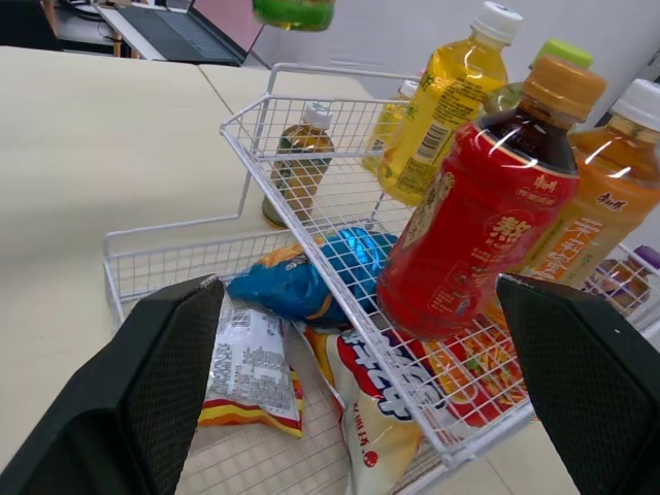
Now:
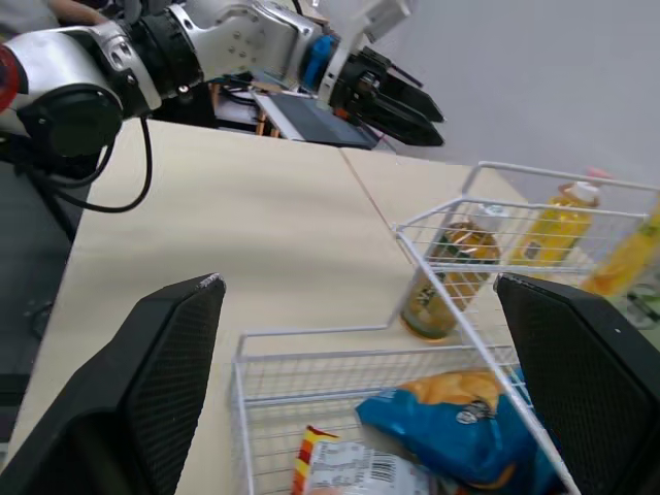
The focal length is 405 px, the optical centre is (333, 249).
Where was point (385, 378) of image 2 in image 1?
[246, 261]
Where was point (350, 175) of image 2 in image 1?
[210, 92]
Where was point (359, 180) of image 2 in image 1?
[220, 96]
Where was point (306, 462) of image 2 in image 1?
hidden
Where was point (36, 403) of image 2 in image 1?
out of view
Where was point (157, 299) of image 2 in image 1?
on the gripper
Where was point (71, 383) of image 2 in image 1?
on the gripper
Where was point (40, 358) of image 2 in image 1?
out of view
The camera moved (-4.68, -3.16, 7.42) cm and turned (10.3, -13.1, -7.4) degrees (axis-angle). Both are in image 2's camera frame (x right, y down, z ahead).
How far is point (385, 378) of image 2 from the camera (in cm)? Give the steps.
In image 1: (246, 261)
Lens distortion: small
Without the rotation = (246, 261) rotated by (-10.3, 13.1, 7.4) degrees = (334, 329)
Shift in x = 334 - 385 = -51 px
Pixels from centre = 334 - 333 = 1 px
Depth = (focal length * move right - pixels from centre * move ahead) / shift = (405 * (-4.68) - 1 * 7.42) / (-51) = (-1895.4 - 7.42) / (-51) = -1902.82 / (-51) = 37.3 cm
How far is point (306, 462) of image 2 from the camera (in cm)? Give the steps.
In image 1: hidden, so can't triangulate
Depth ≈ 25.8 cm
